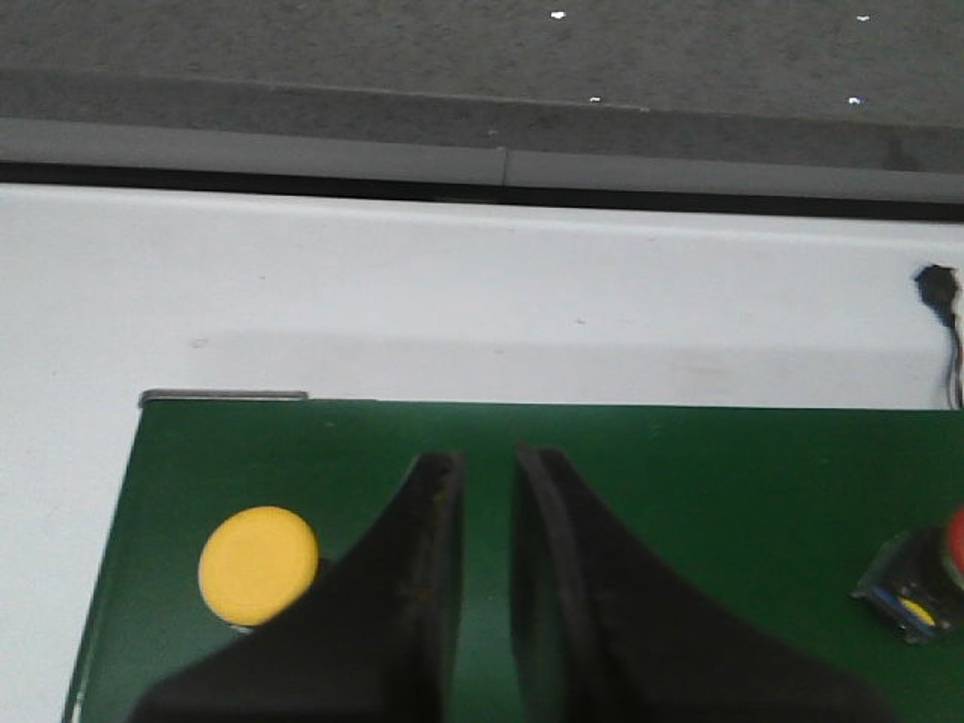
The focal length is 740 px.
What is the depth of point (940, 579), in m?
0.309
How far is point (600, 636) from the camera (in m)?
0.067
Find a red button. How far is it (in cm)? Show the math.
Pixel: (922, 580)
Opposite edges: (907, 530), (907, 642)
Apparent size = 642 − 530 = 112 px
True size ≈ 4.6 cm
Depth = focal length × true size ÷ apparent size = 740 × 4.6 ÷ 112 = 30.4 cm
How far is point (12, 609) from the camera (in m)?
0.360
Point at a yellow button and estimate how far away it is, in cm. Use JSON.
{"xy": [259, 564], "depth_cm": 25.5}
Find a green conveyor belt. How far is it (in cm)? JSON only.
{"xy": [693, 482], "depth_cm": 33.9}
